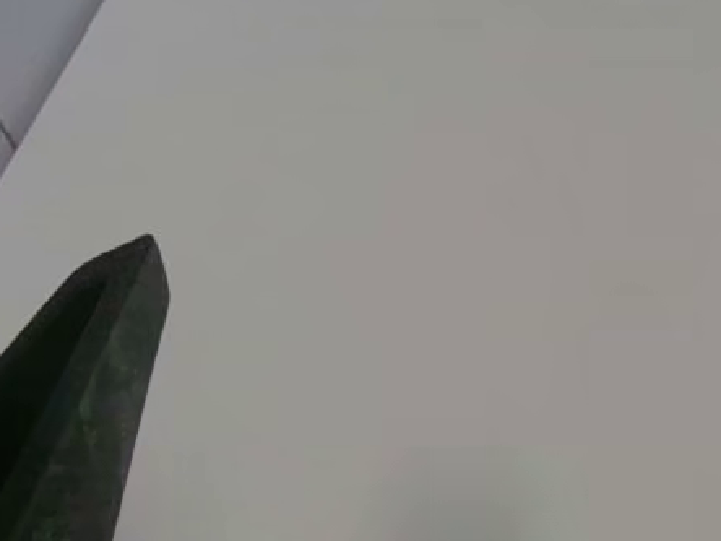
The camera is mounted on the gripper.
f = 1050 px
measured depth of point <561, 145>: 13.8 in.
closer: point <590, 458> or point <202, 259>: Point <590, 458>.
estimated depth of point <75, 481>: 3.7 in.
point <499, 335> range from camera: 12.1 in.
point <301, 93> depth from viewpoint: 15.3 in.
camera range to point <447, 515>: 10.8 in.
